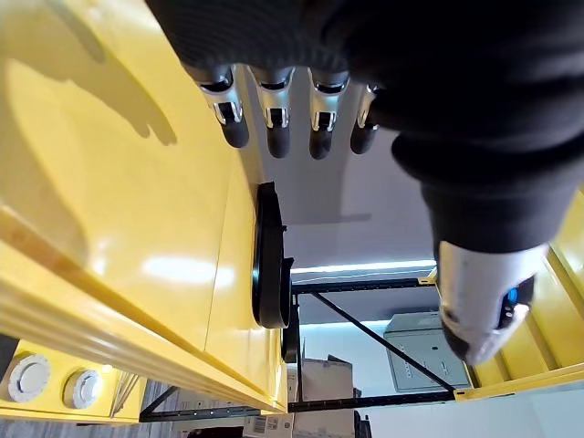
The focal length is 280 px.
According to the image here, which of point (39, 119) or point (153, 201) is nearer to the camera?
point (39, 119)

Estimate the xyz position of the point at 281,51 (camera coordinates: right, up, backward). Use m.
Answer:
(-0.004, 0.045, -0.071)

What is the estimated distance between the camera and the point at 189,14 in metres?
0.07

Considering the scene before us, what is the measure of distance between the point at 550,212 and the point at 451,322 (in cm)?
4.1

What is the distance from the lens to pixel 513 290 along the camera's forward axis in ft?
0.21

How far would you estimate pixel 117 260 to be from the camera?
11.7cm

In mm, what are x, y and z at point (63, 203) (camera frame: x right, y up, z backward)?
(-77, 10, -93)

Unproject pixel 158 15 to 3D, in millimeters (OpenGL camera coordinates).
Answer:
(-33, 52, -68)

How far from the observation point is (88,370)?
2.152ft

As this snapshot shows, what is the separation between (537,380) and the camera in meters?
0.59

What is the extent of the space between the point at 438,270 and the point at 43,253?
0.376ft

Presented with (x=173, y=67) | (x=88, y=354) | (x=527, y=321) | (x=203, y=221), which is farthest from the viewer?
(x=527, y=321)

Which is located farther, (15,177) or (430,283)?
(430,283)

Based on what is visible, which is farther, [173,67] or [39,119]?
[173,67]

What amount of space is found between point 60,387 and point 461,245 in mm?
824

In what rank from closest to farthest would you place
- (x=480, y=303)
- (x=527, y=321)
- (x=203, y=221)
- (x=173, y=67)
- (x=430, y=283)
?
(x=480, y=303), (x=173, y=67), (x=203, y=221), (x=527, y=321), (x=430, y=283)

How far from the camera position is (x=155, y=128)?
0.16m

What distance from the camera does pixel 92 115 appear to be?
109 millimetres

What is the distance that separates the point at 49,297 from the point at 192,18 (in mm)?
87

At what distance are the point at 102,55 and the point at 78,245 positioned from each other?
0.08 m

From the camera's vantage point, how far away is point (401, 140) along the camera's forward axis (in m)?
0.06

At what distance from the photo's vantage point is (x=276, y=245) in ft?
1.41

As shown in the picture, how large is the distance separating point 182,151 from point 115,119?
0.220 ft
